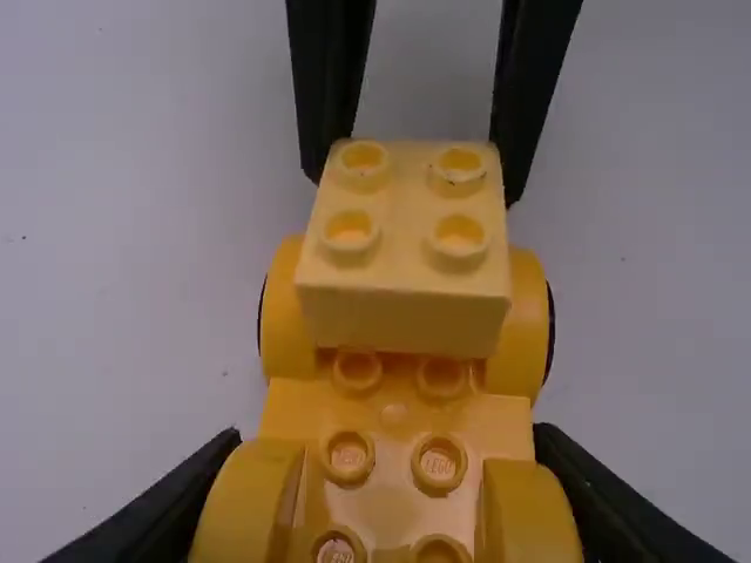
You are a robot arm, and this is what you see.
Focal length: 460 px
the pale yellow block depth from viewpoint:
2.8 inches.
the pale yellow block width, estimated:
1.3 inches.
